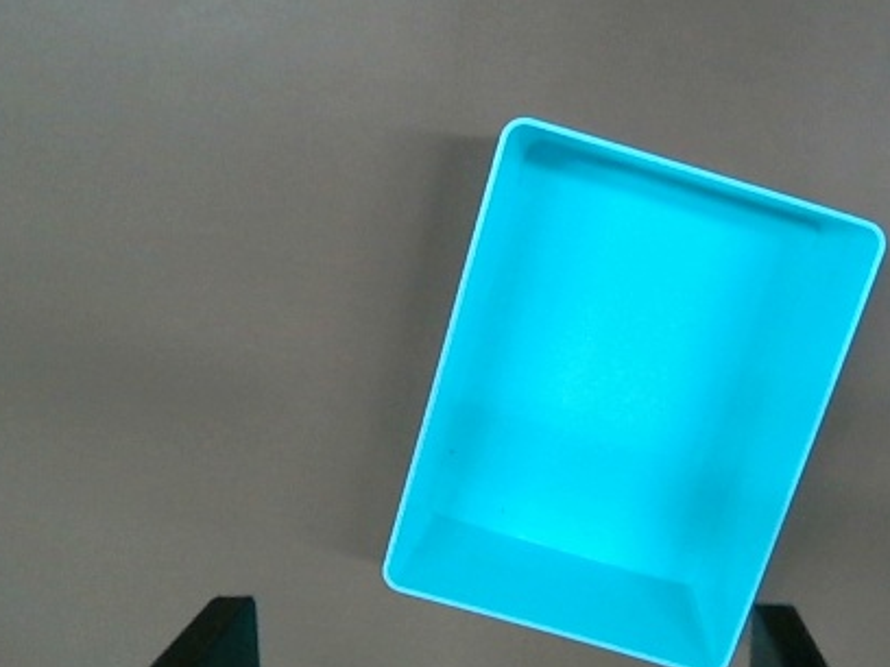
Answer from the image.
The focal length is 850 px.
How far is the turquoise bin at (x=823, y=386) from the end of the gripper fingers? Reply in plain English.
=> Straight-line range from the fingertips to the turquoise bin at (x=823, y=386): 39.6 centimetres.
